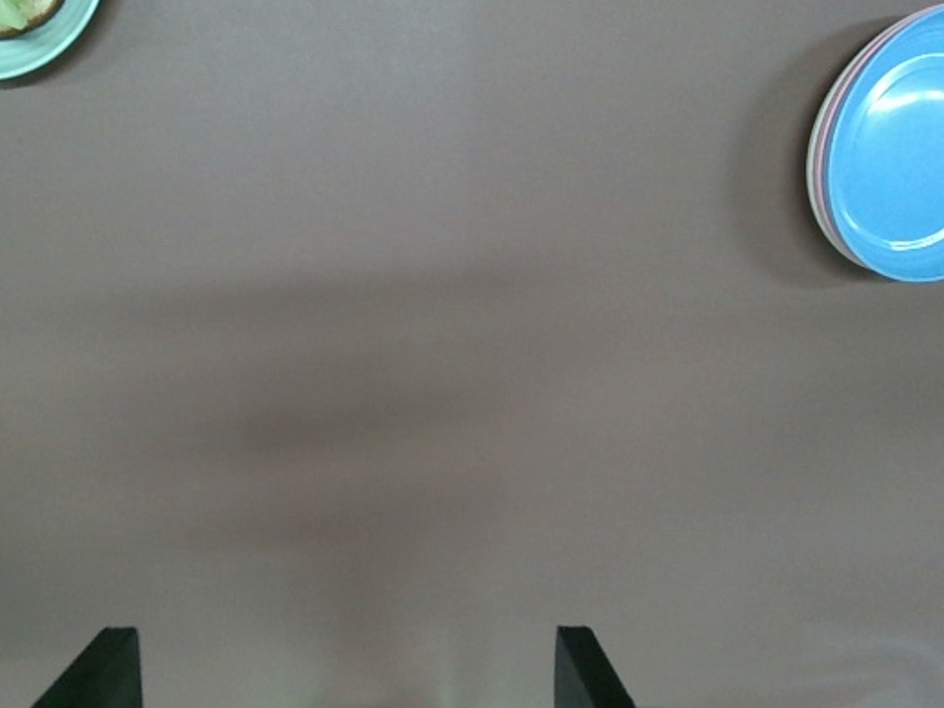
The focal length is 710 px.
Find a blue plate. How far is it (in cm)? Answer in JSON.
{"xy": [903, 144], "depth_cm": 54.3}
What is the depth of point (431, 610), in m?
0.661
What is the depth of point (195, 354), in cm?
56.0
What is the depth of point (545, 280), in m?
0.565
